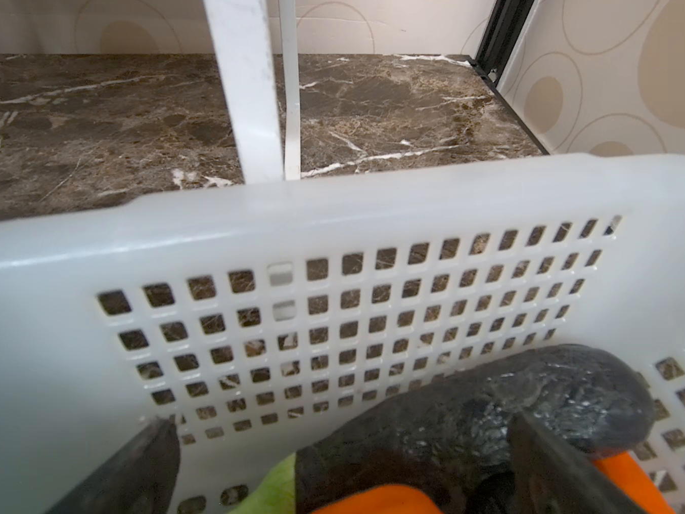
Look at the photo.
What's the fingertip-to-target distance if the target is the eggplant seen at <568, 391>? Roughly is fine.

8 cm

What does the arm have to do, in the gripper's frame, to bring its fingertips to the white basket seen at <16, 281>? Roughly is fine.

left by 7 cm, up by 5 cm, forward by 0 cm

